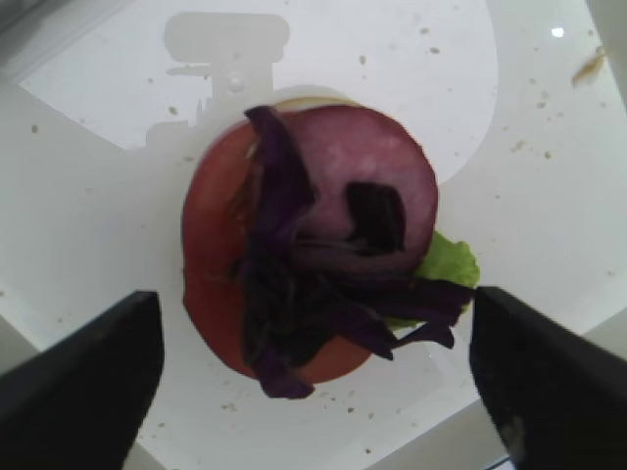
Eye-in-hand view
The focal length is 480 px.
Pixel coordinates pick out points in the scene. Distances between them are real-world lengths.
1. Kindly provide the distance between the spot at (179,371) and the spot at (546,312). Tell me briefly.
roughly 15.5 cm
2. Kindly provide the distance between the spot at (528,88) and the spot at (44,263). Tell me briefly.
roughly 18.3 cm
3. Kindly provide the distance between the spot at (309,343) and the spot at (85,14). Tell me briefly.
roughly 11.9 cm
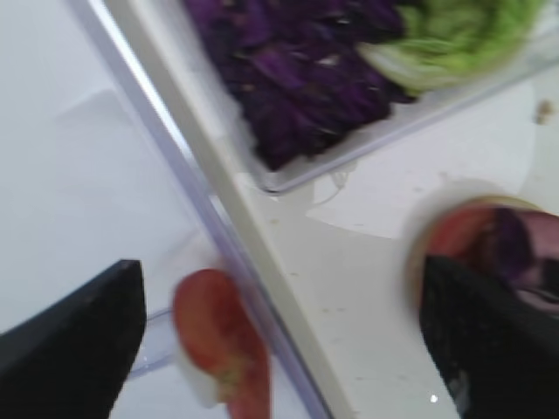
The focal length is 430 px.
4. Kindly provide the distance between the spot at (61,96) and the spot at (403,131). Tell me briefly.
roughly 18.9 cm
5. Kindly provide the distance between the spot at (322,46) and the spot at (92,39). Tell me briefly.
roughly 12.2 cm
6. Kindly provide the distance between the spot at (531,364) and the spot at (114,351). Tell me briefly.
roughly 8.7 cm
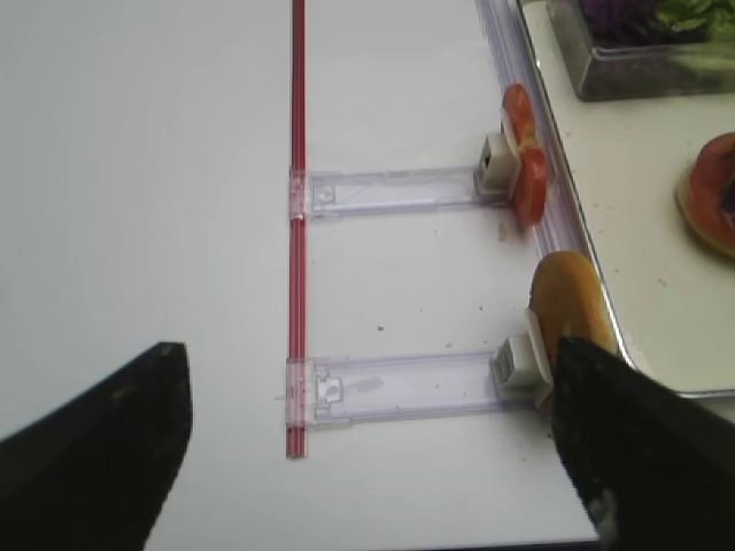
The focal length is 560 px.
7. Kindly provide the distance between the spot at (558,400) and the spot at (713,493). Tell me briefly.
roughly 4.8 cm
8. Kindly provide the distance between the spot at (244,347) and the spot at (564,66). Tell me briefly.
roughly 33.0 cm
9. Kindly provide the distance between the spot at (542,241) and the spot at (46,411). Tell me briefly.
roughly 32.0 cm
